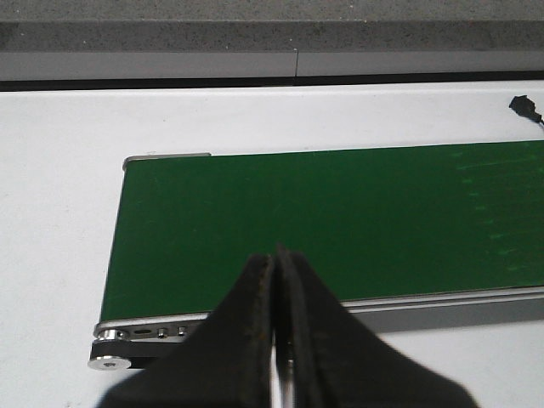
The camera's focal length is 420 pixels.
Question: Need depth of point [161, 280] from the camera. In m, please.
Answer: 0.311 metres

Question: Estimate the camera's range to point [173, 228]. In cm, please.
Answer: 34.0 centimetres

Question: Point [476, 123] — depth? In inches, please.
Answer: 20.8 inches

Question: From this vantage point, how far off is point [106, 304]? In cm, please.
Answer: 29.8 centimetres

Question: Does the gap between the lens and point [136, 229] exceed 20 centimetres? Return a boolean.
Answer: true

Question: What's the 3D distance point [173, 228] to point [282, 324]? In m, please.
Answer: 0.251 metres

